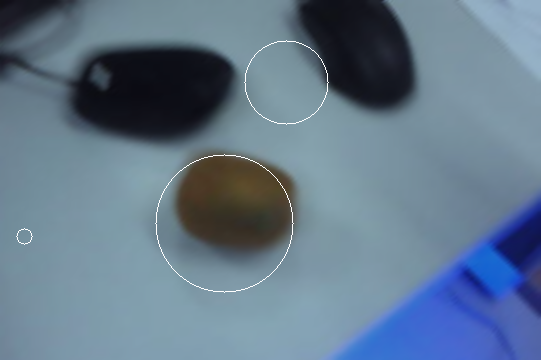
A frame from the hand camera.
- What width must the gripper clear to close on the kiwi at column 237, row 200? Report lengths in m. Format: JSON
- {"result_m": 0.06}
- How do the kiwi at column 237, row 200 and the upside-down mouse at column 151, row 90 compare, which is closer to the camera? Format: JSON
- {"result": "kiwi"}
